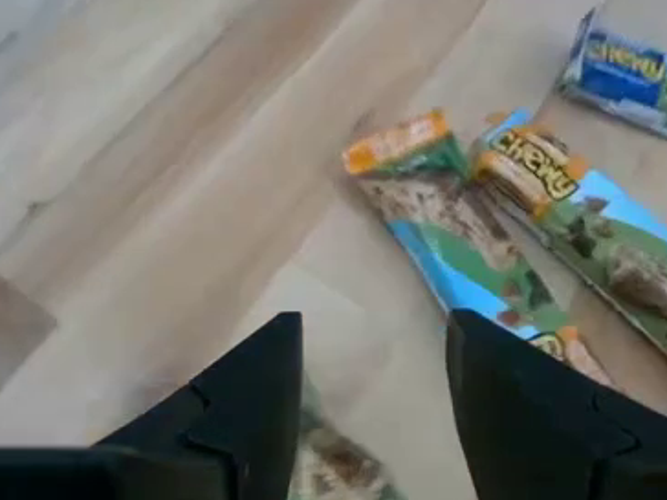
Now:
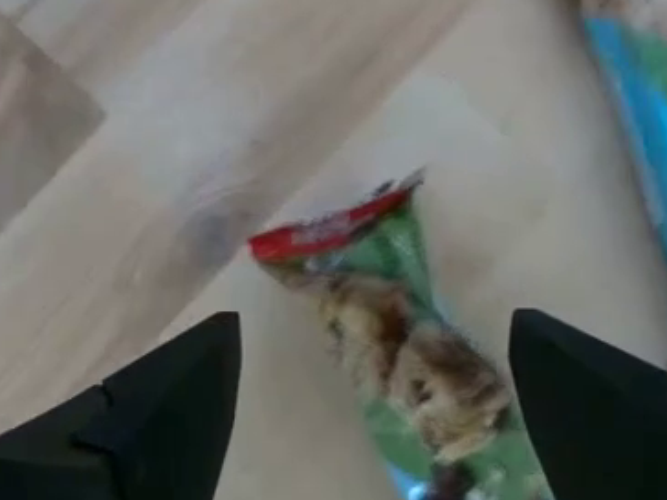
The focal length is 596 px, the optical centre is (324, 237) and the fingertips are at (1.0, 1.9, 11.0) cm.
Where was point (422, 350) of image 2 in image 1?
[317, 447]
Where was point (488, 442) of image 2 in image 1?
out of view
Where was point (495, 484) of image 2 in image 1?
out of view
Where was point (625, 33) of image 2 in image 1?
[412, 225]
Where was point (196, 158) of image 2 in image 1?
[130, 350]
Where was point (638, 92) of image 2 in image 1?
[428, 260]
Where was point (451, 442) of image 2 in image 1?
out of view
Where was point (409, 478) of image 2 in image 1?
out of view
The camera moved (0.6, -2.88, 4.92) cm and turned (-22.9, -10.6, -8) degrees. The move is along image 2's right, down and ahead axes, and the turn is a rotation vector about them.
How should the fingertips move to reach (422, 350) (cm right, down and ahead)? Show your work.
In image 1: (317, 447)
Lens distortion: small
With the camera's turn undone = (317, 447) rotated by (22.9, 10.6, 8) degrees = (415, 206)
Shift in y = 206 − 350 = -144 px
Pixels from centre = 206 − 237 = -31 px
Depth = (focal length × move down − pixels from centre × move ahead) ÷ shift = (596 × (-2.88) − (-31) × 4.92) ÷ (-144) = (-1716.48 − (-152.52)) ÷ (-144) = -1563.96 ÷ (-144) = 10.9 cm
Right of the camera = (x − centre x) × depth ÷ focal length = (422 − 324) × 10.9 ÷ 596 = 1.8 cm
Down from the camera = (y − centre y) × depth ÷ focal length = (350 − 237) × 10.9 ÷ 596 = 2.1 cm
From the fingertips = (right, down, depth) − fingertips = (1.8, 2.1, 10.9) − (1.0, 1.9, 11.0) = (0.8, 0.2, -0.1) cm
If I closed now, would that point be between the fingertips? yes
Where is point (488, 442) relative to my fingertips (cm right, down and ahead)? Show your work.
In image 1: out of view, so can't triangulate
Depth by eye ≈ 11.5 cm
Right of the camera = (x − centre x) × depth ÷ focal length = (488 − 324) × 11.5 ÷ 596 = 3.2 cm
Down from the camera = (y − centre y) × depth ÷ focal length = (442 − 237) × 11.5 ÷ 596 = 4.0 cm
From the fingertips = (right, down, depth) − fingertips = (3.2, 4.0, 11.5) − (1.0, 1.9, 11.0) = (2.2, 2.1, 0.5) cm
If I closed now, would that point be between the fingertips? no
